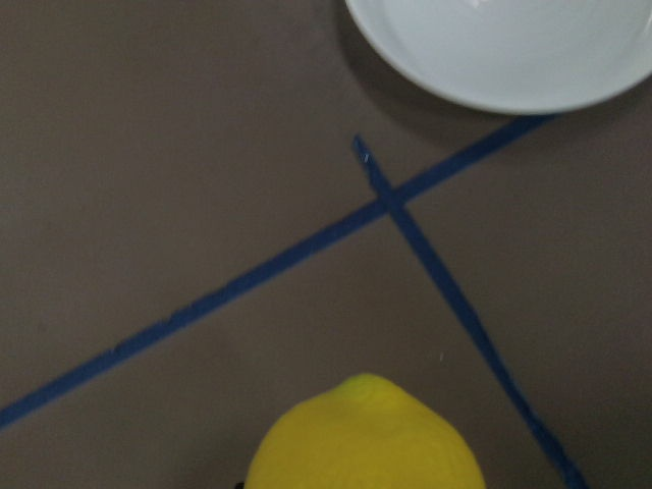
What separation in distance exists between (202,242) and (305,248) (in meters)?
0.055

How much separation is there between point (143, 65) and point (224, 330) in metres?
0.155

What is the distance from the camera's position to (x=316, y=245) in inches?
10.00

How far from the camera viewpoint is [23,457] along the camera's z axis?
0.256 metres

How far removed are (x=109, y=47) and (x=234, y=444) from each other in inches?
9.11

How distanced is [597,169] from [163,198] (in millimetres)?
233

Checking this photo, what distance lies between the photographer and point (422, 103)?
259mm

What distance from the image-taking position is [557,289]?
249 mm

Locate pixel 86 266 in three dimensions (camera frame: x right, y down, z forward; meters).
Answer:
(-0.131, 0.010, 0.257)

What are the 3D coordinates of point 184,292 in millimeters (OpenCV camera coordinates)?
(-77, 25, 257)

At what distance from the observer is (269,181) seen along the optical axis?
0.830ft

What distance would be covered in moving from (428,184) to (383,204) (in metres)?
0.026

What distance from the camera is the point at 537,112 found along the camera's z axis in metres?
0.248

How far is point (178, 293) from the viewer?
0.258 meters

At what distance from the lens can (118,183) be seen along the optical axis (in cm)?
25.9

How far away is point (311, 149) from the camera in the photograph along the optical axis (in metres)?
0.255

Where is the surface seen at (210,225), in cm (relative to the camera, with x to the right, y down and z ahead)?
(-6.2, -1.2, 25.4)
